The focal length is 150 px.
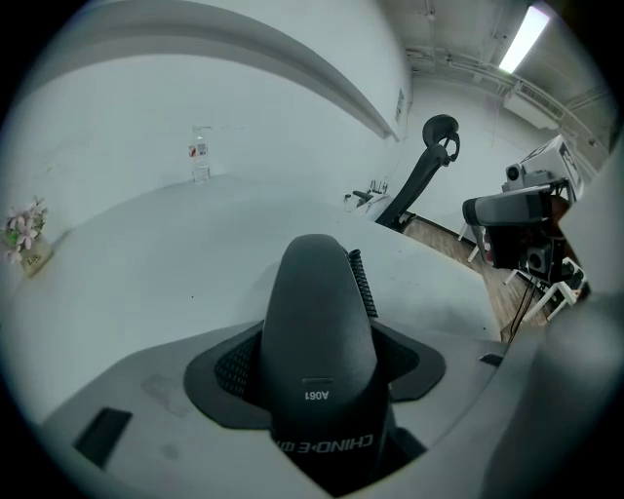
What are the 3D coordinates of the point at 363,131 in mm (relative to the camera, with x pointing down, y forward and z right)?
(-1348, 1364, 562)

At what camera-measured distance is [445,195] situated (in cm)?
221.5

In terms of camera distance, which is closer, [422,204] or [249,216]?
[249,216]

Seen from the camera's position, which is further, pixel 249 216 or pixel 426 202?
pixel 426 202

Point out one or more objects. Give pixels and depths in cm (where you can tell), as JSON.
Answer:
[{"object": "water bottle", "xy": [200, 160]}, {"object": "handset", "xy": [318, 332], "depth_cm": 8.2}]

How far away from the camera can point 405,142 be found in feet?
7.420

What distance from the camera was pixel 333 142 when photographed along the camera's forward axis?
1.113m

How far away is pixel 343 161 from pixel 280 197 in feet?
4.230

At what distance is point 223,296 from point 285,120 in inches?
38.91

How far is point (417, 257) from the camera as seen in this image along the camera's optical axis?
21.7cm

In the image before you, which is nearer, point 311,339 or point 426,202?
point 311,339

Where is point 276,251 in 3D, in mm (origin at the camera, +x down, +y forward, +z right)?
(4, 190, -49)

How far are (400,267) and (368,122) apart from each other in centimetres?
199.2

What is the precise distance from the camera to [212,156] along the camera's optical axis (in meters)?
0.519

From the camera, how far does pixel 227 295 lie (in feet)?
0.416

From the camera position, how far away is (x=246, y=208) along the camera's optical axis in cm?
29.4

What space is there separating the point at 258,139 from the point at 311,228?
73.6 centimetres

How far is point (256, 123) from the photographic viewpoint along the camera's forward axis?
0.590 meters
